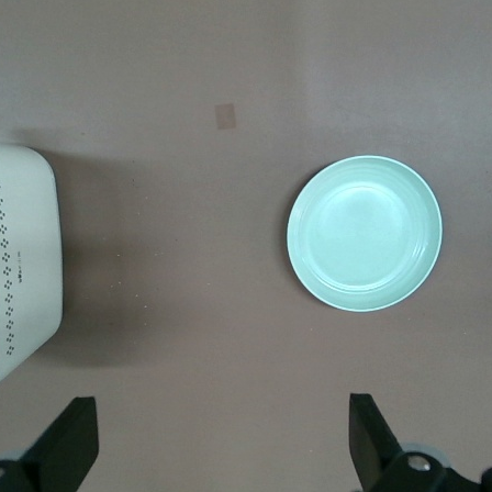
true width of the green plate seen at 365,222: 19.8 cm
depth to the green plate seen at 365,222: 55.1 cm
